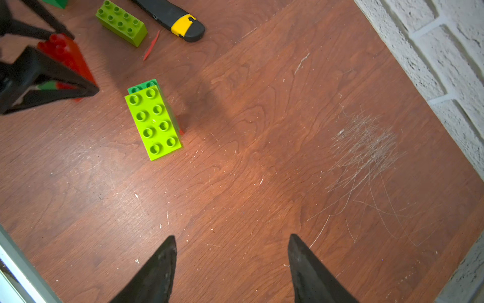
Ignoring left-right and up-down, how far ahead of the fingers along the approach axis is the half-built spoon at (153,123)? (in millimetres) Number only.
94

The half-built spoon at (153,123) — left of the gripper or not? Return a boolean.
True

